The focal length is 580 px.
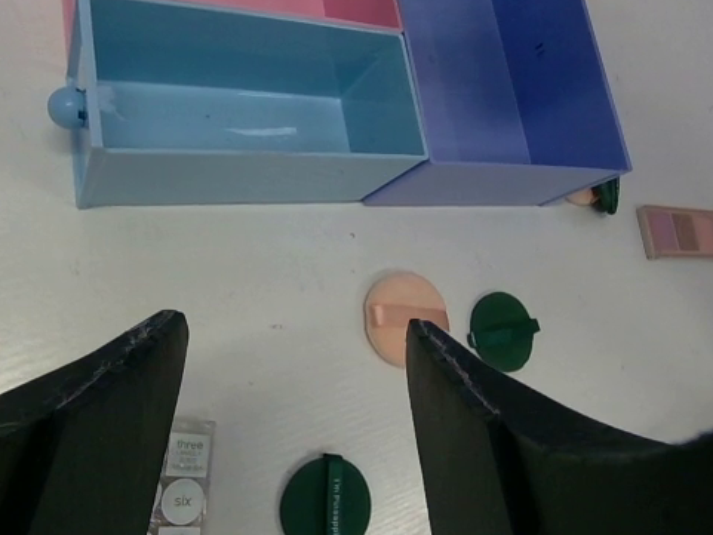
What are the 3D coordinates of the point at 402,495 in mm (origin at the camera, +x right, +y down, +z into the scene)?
(26, 130, 334)

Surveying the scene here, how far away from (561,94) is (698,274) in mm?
233

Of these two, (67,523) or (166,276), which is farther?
(166,276)

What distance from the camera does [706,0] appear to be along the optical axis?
2.235 ft

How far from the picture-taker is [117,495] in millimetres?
100

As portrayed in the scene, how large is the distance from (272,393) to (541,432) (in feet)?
0.80

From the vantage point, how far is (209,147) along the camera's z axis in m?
0.32

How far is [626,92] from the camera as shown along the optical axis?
0.55 meters

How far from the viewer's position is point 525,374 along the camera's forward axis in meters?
0.40

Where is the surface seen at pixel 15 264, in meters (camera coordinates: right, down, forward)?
(-0.158, -0.001, 0.259)

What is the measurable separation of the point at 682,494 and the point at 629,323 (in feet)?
1.54

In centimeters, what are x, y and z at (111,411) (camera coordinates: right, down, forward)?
(-4.2, 2.5, 9.6)

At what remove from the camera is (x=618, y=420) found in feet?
1.44

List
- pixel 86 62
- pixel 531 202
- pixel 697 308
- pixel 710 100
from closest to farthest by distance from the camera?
pixel 86 62 < pixel 531 202 < pixel 697 308 < pixel 710 100

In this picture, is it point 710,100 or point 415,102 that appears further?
point 710,100

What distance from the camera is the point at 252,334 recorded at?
31.1 cm

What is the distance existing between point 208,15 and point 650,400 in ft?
1.37

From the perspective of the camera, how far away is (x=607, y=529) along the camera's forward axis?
0.05 m

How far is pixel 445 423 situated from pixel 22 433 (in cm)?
6.8

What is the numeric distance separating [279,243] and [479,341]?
14.7 centimetres

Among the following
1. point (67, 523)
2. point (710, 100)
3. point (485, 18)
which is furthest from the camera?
point (710, 100)

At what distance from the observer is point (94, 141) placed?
21.7 centimetres

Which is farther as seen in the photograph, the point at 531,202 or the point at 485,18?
the point at 485,18
